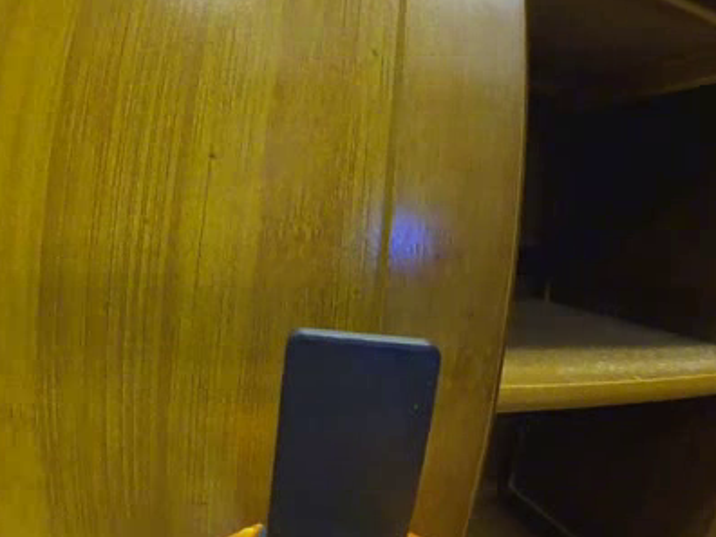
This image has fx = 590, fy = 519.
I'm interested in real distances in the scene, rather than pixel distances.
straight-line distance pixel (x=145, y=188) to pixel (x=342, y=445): 9 cm
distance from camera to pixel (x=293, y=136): 14 cm
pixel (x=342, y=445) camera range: 11 cm
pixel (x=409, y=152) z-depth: 14 cm
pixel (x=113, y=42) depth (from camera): 14 cm
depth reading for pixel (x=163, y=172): 14 cm
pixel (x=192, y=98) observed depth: 14 cm
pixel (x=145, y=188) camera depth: 15 cm
